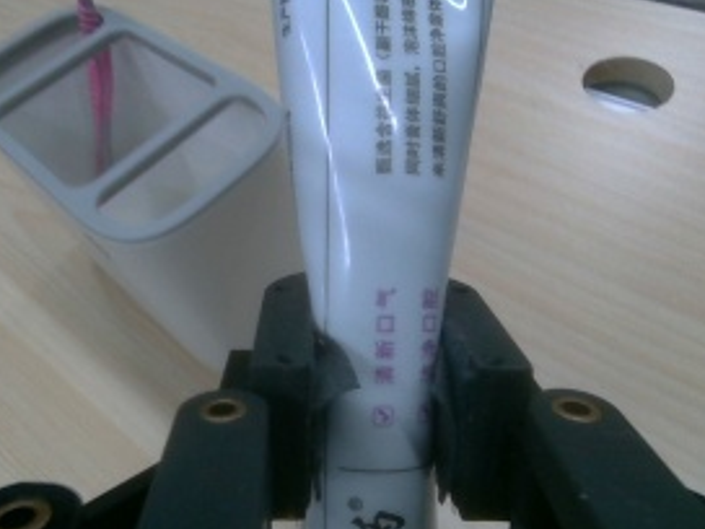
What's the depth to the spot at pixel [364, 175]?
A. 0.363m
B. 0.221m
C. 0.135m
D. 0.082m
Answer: D.
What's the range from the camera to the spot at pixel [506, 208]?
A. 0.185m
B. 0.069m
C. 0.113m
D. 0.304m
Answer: D.
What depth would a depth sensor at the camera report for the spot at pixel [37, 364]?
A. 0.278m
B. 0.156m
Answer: A.
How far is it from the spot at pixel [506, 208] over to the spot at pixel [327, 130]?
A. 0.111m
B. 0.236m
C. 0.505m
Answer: B.
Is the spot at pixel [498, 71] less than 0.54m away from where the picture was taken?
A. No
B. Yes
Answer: B.
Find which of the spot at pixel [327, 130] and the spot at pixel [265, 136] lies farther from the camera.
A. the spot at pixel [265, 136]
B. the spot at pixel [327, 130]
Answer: A.
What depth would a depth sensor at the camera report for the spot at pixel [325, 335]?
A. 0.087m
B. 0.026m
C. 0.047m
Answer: A.
